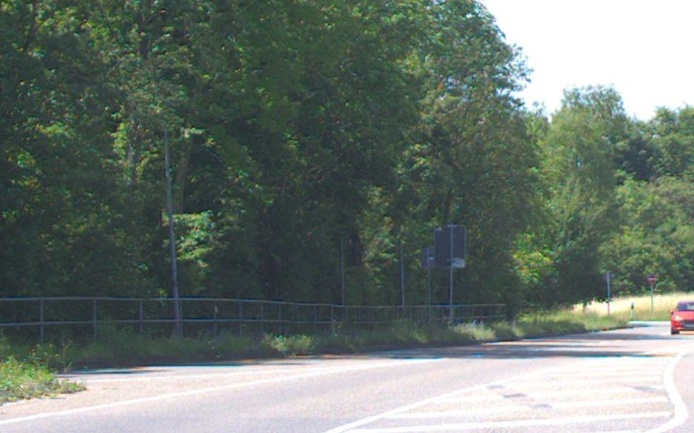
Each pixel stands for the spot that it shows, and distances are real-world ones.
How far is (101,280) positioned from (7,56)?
6710 millimetres

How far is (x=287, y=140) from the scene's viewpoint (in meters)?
78.8

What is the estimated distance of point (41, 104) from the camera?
6487 cm

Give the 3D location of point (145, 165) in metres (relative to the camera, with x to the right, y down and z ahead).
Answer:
(-4.30, -1.08, 66.56)

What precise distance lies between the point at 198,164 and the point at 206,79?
6.68 ft

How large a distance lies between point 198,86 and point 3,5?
10359 mm

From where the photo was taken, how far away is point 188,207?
73.8m

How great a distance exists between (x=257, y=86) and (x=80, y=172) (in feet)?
18.7

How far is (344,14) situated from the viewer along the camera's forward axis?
73.8 metres

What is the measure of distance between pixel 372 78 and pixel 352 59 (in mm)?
2031

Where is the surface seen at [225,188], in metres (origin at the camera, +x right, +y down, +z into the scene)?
(-3.06, -0.71, 78.33)

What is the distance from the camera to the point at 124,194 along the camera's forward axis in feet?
222

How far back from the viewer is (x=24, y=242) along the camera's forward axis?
63.1 meters

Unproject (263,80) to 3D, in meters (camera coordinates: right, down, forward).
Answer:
(-1.95, -3.18, 73.42)

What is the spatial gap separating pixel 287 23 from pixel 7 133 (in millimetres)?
11798

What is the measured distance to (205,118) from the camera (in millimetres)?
69985

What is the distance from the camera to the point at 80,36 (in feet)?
219

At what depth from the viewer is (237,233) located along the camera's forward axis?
7676 cm

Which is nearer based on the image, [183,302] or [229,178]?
[183,302]
